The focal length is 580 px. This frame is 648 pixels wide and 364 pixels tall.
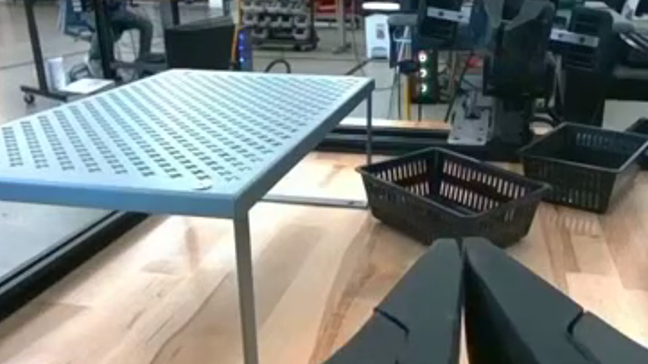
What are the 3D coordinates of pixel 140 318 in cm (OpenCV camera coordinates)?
(-13.0, 9.8, 44.7)

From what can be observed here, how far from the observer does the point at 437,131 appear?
802 millimetres

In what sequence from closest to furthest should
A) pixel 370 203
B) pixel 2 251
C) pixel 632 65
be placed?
pixel 370 203, pixel 632 65, pixel 2 251

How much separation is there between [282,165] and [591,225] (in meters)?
0.354

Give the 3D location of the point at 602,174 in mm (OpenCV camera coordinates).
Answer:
(282, -7, 556)

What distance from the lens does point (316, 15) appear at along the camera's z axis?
4.083 m

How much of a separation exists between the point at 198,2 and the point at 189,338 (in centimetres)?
406.1

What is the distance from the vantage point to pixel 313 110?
17.79 inches

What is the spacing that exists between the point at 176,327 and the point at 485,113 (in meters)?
0.542

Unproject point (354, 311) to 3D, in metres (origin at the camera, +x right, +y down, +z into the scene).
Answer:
(0.024, 0.095, 0.434)

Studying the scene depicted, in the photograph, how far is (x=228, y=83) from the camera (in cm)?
56.0

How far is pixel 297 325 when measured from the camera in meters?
0.423

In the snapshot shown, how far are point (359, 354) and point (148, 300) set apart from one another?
43.1cm

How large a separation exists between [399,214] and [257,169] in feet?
0.829

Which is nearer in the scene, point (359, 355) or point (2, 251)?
point (359, 355)

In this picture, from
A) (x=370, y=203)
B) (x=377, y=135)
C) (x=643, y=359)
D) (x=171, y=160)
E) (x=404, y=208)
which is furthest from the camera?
(x=377, y=135)

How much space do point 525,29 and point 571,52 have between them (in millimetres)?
56

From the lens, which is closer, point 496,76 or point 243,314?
point 243,314

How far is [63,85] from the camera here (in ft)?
12.798

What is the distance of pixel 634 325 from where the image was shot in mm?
390

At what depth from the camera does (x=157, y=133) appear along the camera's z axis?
1.318ft

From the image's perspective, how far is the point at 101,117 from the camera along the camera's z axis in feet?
1.458

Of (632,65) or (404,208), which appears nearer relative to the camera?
(404,208)
